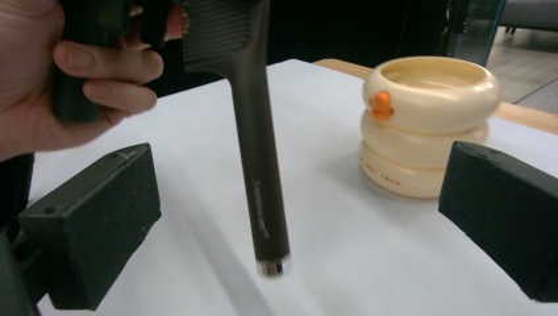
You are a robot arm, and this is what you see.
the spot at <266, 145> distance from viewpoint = 5.4 in
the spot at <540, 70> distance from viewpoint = 87.9 in
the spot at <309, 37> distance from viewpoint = 43.2 in
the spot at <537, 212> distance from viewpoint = 2.5 in
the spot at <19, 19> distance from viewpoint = 5.6 in
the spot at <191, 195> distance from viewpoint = 11.2 in
